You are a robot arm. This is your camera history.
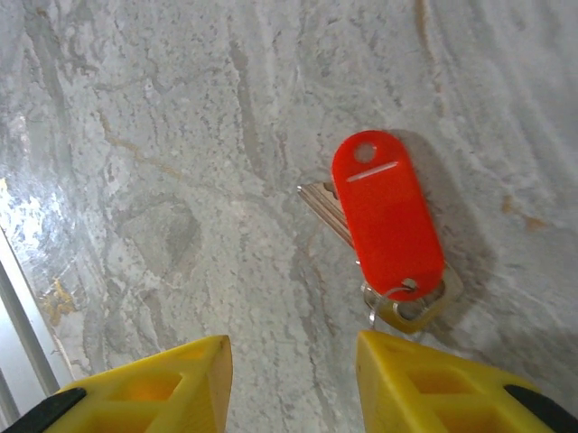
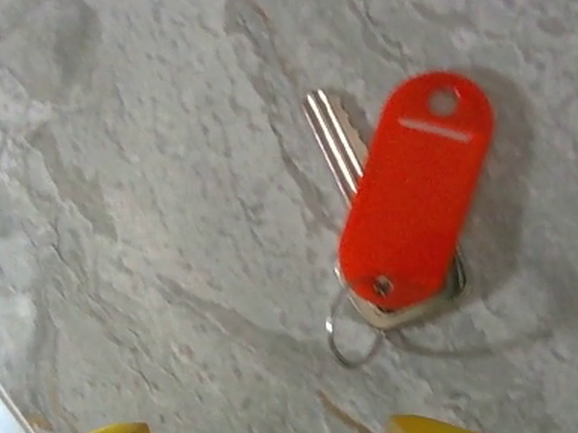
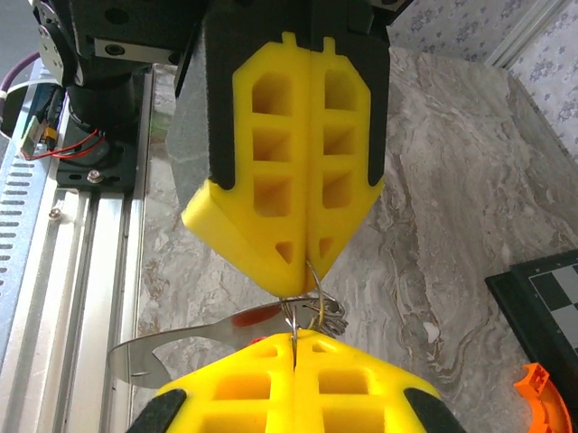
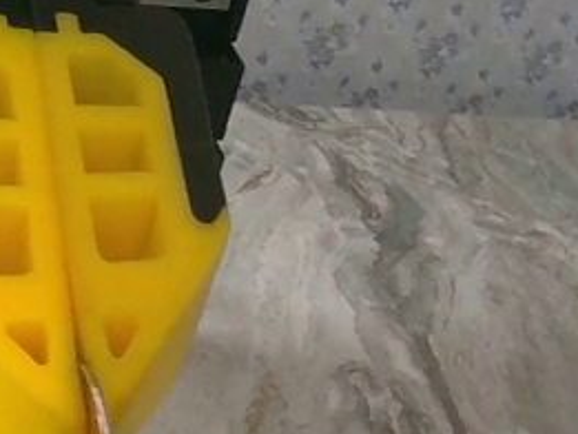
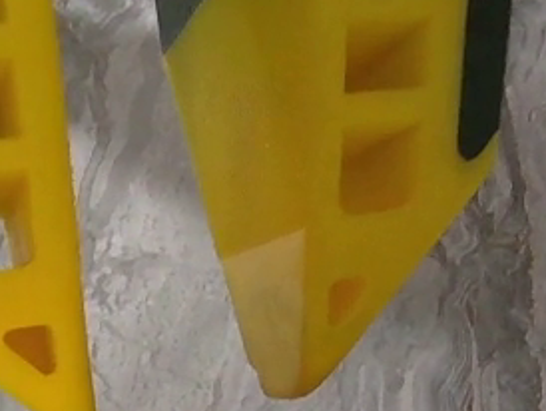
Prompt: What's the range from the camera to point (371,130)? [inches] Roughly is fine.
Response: Approximately 4 inches.

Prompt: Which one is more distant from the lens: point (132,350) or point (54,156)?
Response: Point (132,350).

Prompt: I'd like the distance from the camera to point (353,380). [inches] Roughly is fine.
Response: Approximately 15 inches.

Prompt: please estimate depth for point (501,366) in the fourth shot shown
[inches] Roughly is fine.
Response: Approximately 23 inches.

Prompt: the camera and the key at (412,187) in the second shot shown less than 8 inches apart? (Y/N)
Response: Y.

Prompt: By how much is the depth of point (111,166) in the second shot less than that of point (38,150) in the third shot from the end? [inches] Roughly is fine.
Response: 8 inches.

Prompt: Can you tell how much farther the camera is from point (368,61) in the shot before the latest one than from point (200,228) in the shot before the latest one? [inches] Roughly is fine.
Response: Approximately 29 inches.

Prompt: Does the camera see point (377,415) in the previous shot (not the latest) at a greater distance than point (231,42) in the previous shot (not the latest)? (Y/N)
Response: Y.

